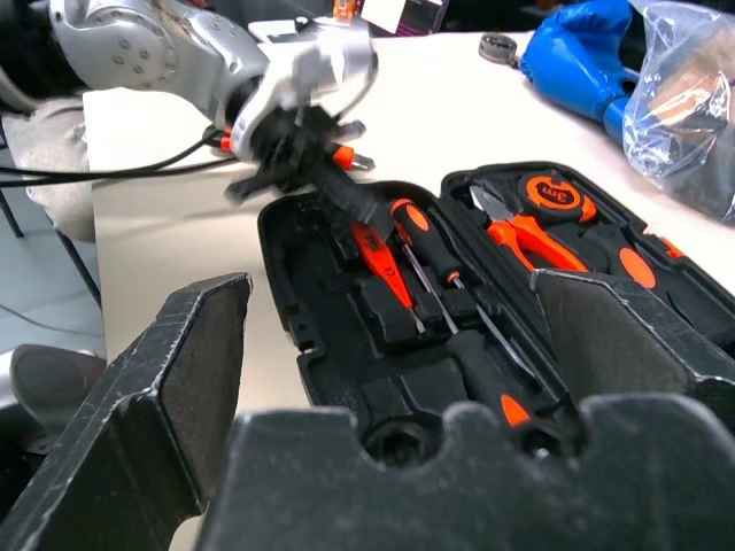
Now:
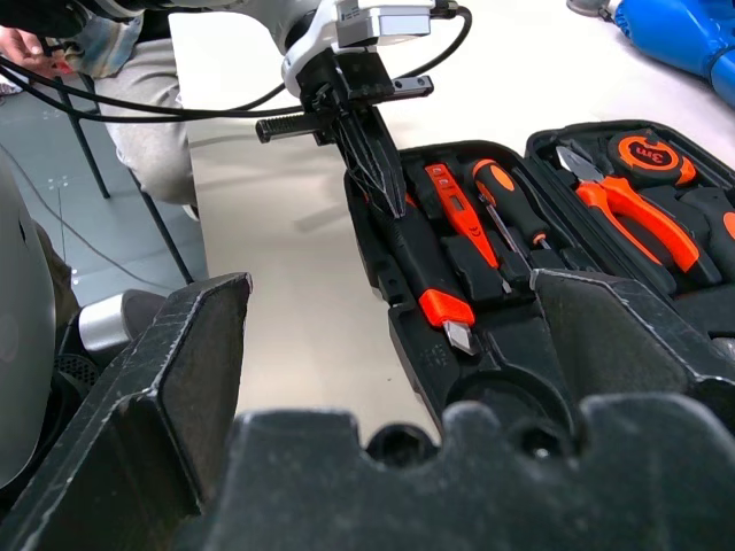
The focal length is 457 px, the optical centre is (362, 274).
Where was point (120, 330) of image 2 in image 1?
[9, 391]
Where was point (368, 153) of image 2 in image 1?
moved
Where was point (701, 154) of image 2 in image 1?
[599, 193]
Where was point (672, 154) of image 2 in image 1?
[574, 193]
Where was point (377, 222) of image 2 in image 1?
[290, 265]
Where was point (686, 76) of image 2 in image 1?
[584, 121]
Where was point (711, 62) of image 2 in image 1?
[602, 109]
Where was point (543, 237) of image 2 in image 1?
[457, 275]
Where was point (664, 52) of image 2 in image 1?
[563, 99]
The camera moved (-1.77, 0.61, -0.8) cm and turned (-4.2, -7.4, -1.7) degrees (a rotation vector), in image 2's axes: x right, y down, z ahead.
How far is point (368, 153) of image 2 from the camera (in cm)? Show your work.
Same point in image 1: it moved, so can't triangulate
Estimated depth ~ 28.3 cm
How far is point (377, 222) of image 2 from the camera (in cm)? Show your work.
Same point in image 1: (290, 265)
Lens distortion: small
Without the rotation = (290, 265) rotated by (4.2, 7.4, 1.7) degrees = (350, 230)
Shift in x = 350 - 377 = -27 px
Pixels from centre = 350 - 362 = -12 px
Depth = (focal length * move right - pixels from centre * move ahead) / shift = (457 * (-1.77) - (-12) * (-0.8)) / (-27) = (-808.89 - 9.6) / (-27) = -818.49 / (-27) = 30.3 cm
